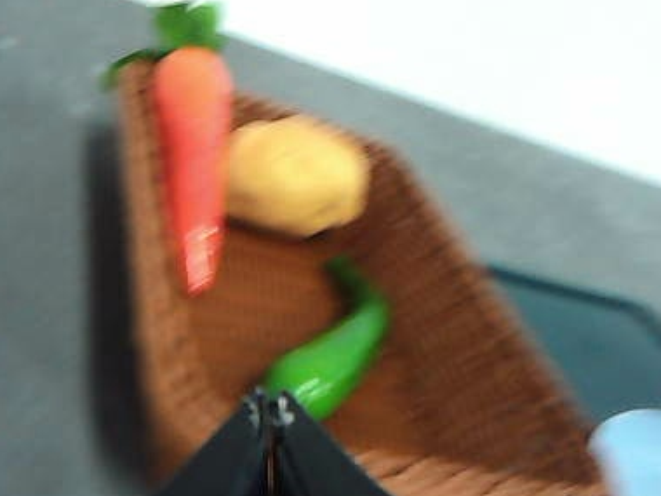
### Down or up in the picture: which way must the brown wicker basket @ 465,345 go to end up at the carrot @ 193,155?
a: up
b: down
a: up

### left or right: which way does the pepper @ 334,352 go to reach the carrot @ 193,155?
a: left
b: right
a: left

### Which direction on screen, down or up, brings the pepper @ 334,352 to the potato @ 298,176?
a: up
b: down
a: up

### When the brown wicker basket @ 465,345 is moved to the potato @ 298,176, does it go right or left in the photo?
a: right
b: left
b: left

